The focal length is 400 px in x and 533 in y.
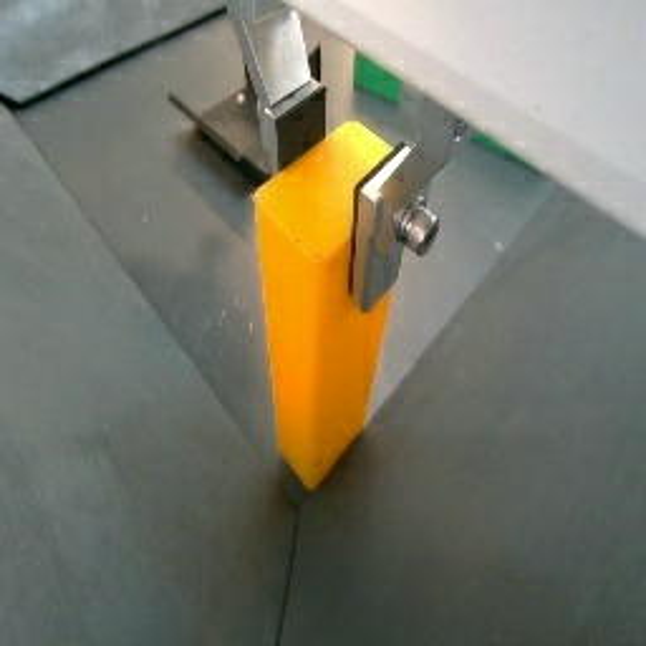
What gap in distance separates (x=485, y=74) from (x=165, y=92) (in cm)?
49.9

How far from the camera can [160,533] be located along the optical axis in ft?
0.56

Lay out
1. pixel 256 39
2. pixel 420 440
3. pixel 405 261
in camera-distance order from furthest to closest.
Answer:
pixel 405 261 > pixel 420 440 > pixel 256 39

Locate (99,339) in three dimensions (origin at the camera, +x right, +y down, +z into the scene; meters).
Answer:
(-0.133, 0.008, 0.241)

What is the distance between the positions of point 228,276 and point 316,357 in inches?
7.88

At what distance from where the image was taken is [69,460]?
6.73 inches

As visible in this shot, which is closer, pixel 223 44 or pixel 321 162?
pixel 321 162

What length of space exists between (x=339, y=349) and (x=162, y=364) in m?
0.15

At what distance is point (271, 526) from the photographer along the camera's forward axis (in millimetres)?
211

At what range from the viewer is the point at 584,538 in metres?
0.12

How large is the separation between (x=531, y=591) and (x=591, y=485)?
35 millimetres

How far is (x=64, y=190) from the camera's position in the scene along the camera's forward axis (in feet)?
1.22

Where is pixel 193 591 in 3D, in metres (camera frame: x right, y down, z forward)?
(-0.050, 0.083, 0.160)

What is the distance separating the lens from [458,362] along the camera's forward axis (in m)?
0.24

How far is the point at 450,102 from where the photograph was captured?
3.03 inches

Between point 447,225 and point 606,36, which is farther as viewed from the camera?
point 447,225

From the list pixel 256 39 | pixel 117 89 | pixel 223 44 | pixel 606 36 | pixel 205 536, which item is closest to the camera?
pixel 606 36

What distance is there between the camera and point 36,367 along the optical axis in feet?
0.65

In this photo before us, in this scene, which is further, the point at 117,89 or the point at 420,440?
the point at 117,89

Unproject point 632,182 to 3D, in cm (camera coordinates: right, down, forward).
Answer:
(4.9, -1.6, 6.1)

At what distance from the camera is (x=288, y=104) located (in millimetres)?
127

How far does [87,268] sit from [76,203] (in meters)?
0.13

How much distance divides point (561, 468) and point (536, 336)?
0.08 m
